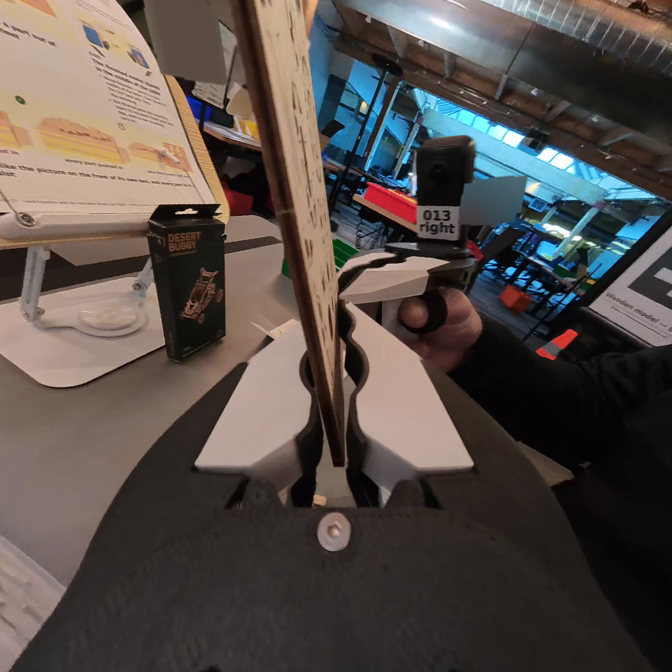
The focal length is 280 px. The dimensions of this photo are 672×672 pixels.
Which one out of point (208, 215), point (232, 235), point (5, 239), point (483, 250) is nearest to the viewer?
point (5, 239)

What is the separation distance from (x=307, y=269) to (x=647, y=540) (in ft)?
1.178

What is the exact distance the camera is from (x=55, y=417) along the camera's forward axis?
288 mm

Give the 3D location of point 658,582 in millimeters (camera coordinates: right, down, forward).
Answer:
(242, 185, 212)

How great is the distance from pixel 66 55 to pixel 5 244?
0.723 feet

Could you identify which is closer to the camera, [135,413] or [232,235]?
[135,413]

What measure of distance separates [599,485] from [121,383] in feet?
1.787

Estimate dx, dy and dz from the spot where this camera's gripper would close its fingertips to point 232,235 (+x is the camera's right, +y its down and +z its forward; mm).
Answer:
(-305, -283, 681)

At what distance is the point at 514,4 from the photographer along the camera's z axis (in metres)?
2.693

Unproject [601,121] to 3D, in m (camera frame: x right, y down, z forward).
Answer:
(4.334, -3.505, 4.602)

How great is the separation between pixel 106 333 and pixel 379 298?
40.1cm

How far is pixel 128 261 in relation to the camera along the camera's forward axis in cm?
53.7

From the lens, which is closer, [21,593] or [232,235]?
[21,593]

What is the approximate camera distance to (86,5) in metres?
0.319

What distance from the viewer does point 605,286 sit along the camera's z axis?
61.9 centimetres

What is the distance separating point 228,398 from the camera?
0.080 meters

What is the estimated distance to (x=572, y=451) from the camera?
35.5cm

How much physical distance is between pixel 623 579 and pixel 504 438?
0.993 feet

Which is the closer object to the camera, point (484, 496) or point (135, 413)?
point (484, 496)

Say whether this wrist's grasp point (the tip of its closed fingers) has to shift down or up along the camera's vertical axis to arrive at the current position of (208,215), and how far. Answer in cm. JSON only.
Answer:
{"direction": "up", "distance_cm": 14.5}

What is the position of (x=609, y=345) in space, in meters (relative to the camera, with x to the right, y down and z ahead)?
(1.856, 0.065, 1.915)

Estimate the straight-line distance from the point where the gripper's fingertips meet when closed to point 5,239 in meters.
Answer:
0.294

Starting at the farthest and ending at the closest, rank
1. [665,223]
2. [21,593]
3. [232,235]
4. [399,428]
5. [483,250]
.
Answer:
[483,250], [232,235], [665,223], [21,593], [399,428]

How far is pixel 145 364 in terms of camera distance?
14.88 inches

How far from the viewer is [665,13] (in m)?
2.530

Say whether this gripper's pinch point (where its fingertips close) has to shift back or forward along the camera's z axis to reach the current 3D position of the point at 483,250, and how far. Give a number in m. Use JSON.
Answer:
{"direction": "forward", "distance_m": 2.357}

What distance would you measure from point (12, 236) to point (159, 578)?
0.330 meters
